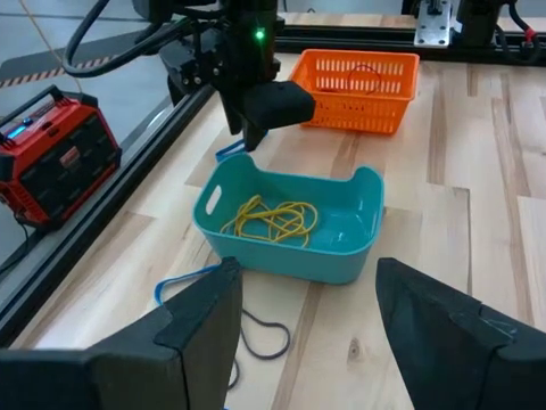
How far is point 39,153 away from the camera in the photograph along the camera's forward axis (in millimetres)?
1406

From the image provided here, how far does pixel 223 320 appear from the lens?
0.08 metres

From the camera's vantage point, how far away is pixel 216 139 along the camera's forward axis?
484mm

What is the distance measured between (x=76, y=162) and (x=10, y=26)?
2905 mm

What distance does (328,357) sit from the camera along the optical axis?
276 millimetres

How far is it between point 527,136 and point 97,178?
5.540 ft

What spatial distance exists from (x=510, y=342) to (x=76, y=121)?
5.689ft

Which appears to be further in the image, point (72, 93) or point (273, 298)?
point (72, 93)

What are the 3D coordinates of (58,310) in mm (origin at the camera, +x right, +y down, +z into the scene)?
(-192, 94, 329)

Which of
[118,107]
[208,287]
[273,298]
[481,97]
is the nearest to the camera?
[208,287]

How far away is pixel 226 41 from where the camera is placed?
1.100 feet

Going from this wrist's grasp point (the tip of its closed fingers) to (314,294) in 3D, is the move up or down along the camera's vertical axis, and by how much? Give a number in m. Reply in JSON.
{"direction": "down", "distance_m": 0.056}

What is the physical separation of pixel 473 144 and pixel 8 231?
1837 millimetres

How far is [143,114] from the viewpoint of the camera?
2206 mm

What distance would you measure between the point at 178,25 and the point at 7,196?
4.821 feet

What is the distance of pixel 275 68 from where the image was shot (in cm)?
37.3

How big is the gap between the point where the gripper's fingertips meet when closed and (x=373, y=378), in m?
0.20

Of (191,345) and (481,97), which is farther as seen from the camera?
(481,97)

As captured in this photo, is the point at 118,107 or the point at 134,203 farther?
the point at 118,107

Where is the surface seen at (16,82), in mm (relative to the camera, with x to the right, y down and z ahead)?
(-1846, -880, 2658)

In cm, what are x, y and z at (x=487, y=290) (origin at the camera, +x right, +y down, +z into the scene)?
(17.6, 7.1, 29.8)

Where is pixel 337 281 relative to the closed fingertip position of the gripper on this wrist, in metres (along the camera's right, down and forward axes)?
(0.042, 0.044, 0.198)

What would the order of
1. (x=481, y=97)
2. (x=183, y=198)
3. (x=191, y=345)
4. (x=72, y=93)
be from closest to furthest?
(x=191, y=345) < (x=183, y=198) < (x=481, y=97) < (x=72, y=93)

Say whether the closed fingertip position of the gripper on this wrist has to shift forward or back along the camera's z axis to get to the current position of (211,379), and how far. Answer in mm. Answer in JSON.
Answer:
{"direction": "back", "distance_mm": 35}

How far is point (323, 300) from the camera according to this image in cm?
30.9

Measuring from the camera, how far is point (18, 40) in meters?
3.22

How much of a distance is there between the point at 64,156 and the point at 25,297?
137.6 centimetres
